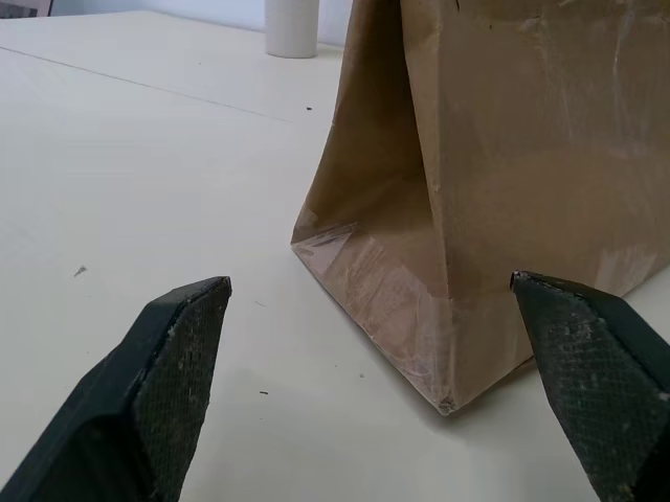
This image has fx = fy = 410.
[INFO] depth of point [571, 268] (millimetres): 132
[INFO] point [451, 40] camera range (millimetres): 105
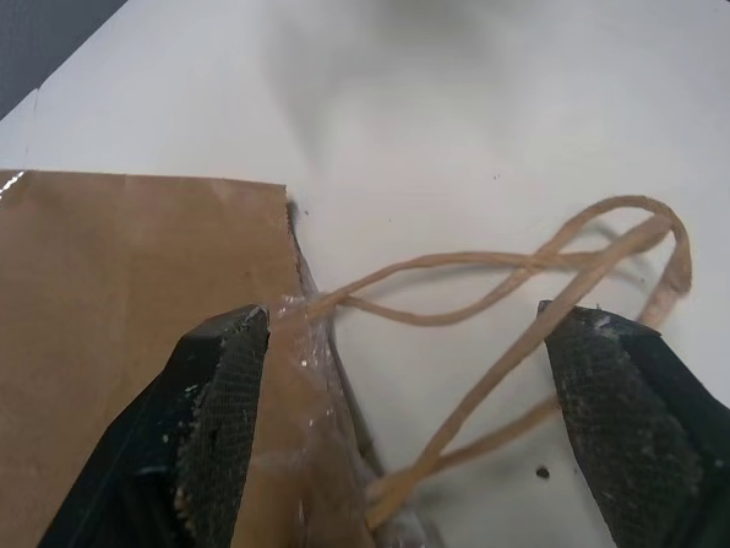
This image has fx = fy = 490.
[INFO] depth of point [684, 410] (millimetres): 62
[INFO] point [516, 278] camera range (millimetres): 130
